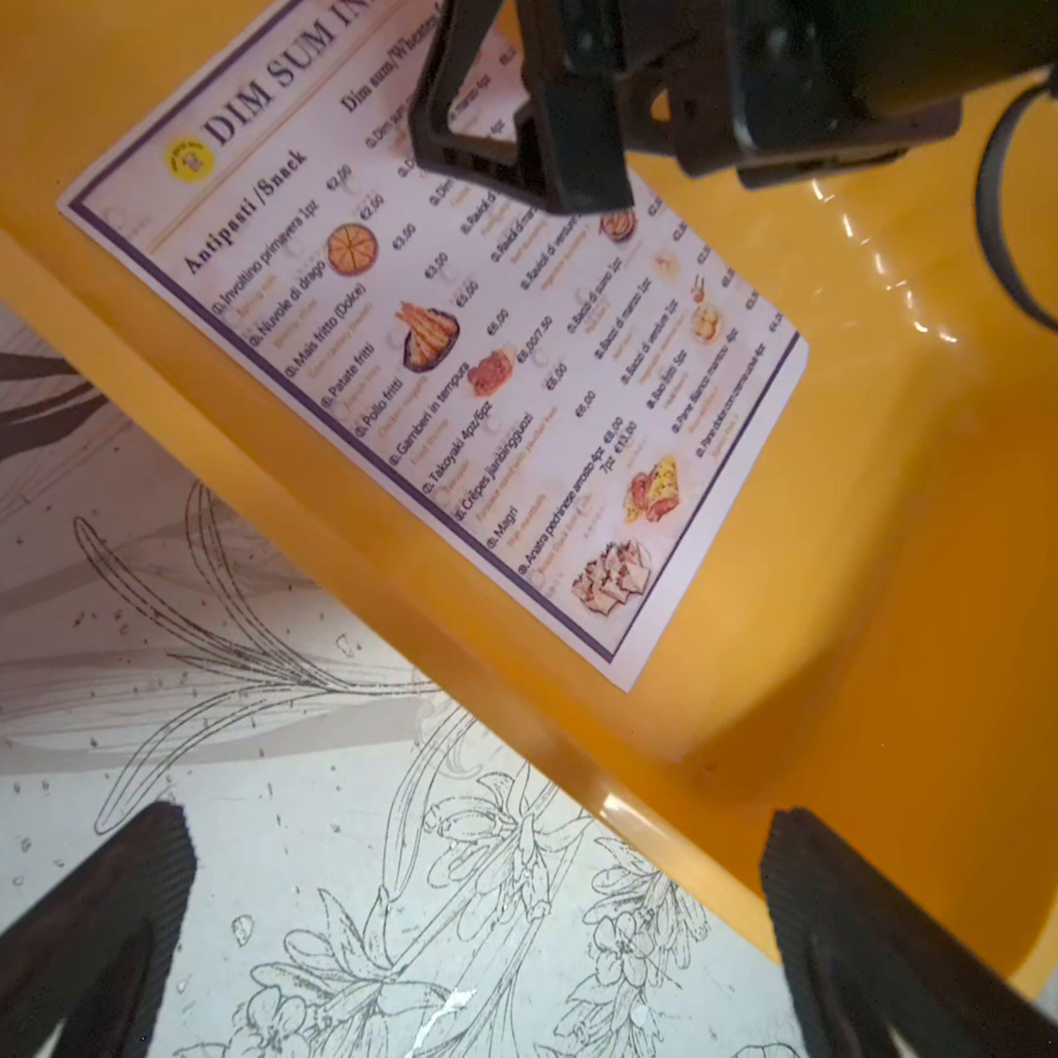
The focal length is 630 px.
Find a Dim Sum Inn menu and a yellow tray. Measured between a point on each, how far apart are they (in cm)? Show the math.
Dim Sum Inn menu: at (546, 371), depth: about 20.4 cm
Yellow tray: at (895, 675), depth: about 21.2 cm
Difference in the image plane: about 15.2 cm
Depth difference = 21.2 - 20.4 = 0.8 cm
Straight-line distance = sqrt(difference in the image plane^2 + depth difference^2) = sqrt(15.2^2 + 0.8^2) = 15.2 cm
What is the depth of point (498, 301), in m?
0.201
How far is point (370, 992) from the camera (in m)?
0.168
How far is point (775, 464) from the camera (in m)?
0.229
